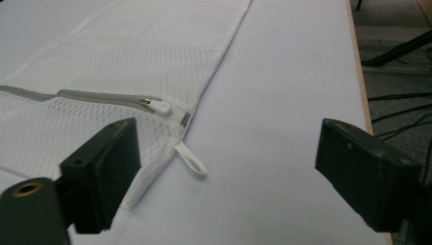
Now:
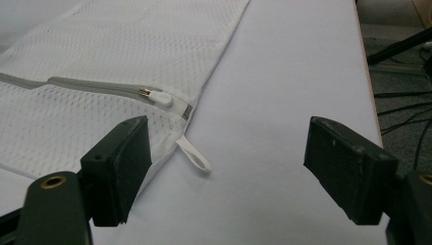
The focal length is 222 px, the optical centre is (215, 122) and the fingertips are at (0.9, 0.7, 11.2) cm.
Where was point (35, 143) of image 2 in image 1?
[45, 151]
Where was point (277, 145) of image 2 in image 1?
[270, 149]
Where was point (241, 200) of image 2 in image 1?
[236, 201]
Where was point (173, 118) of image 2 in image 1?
[172, 126]
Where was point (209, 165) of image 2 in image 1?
[205, 169]
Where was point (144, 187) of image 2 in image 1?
[144, 190]
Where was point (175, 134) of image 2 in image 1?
[174, 140]
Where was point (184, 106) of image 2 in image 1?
[183, 114]
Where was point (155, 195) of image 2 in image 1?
[155, 197]
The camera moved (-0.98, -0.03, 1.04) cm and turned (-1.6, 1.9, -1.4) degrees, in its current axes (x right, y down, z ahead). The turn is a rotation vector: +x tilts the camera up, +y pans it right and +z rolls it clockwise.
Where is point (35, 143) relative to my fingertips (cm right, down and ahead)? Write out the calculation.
In image 1: (45, 151)
Lens distortion: small
Corrected for the turn = (45, 151) rotated by (1.6, -1.9, 1.4) degrees = (33, 141)
Disparity in x = 33 - 35 = -2 px, too small to triangulate
Depth ≈ 19.0 cm
Right of the camera ≈ -15.6 cm
Down from the camera ≈ 1.8 cm
From the fingertips = (right, down, depth) - fingertips = (-15.6, 1.8, 19.0) - (0.9, 0.7, 11.2) = (-16.5, 1.1, 7.8) cm
If I closed now, would that point be between the fingertips? no
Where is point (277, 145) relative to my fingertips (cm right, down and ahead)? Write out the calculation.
In image 1: (270, 149)
Lens distortion: small, but the shift is too small to rely on once the turn is undone
Depth ≈ 16.4 cm
Right of the camera = (x - centre x) × depth / focal length = (277 - 215) × 16.4 / 222 = 4.6 cm
Down from the camera = (y - centre y) × depth / focal length = (145 - 122) × 16.4 / 222 = 1.7 cm
From the fingertips = (right, down, depth) - fingertips = (4.6, 1.7, 16.4) - (0.9, 0.7, 11.2) = (3.7, 1.0, 5.2) cm
If I closed now, would that point be between the fingertips? no
